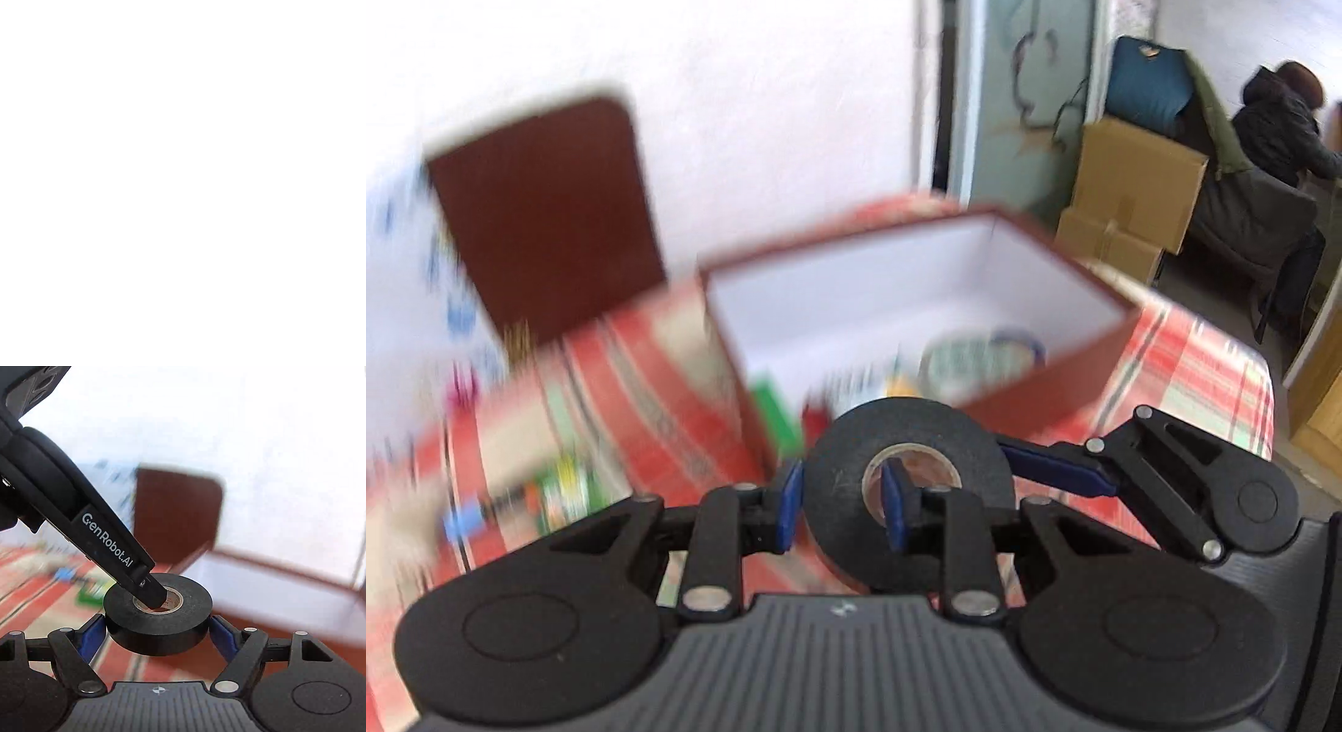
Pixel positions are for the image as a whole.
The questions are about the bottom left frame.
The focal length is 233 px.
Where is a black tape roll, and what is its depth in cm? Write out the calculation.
Location: (157, 618)
Edges: (106, 622), (212, 606)
Size in pixels = sqrt((212 - 106)^2 + (622 - 606)^2) = 107 px
Actual size: about 5.7 cm
Depth = focal length * actual size / size in pixels = 233 * 5.7 / 107 = 12.4 cm
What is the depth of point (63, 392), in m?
0.484
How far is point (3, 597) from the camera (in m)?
0.329
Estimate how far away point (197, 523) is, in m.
0.538
